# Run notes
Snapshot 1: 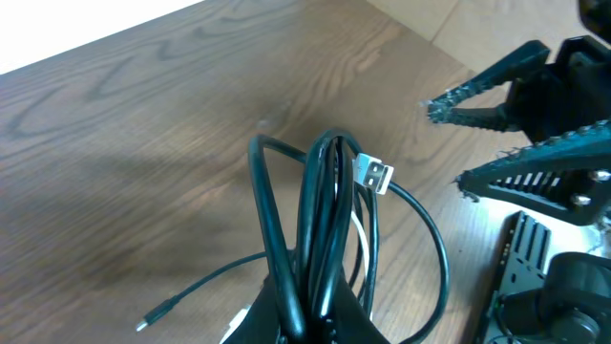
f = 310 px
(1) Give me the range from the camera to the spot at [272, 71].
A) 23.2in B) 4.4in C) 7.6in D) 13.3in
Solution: A)
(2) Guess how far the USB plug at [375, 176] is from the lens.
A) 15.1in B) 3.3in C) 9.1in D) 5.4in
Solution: D)
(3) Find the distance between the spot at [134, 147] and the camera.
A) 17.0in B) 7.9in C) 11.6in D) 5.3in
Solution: A)
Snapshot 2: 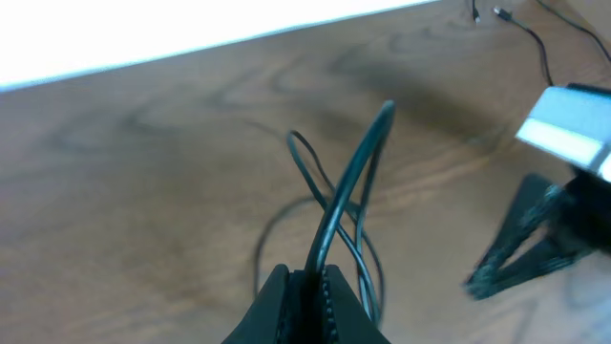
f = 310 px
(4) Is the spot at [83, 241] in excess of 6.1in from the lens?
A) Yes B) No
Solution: A)
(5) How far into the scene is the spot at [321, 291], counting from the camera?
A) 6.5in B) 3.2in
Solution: B)
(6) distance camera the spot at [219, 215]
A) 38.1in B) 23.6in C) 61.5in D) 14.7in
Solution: D)
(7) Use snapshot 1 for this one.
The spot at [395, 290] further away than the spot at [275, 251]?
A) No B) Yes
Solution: B)
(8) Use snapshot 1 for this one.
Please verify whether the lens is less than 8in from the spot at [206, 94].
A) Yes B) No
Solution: B)
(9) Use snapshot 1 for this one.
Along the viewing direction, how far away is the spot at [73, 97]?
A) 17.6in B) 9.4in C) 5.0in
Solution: A)
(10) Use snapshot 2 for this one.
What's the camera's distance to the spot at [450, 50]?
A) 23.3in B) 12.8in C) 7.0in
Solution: A)
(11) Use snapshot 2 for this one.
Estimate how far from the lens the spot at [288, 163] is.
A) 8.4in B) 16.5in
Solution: B)
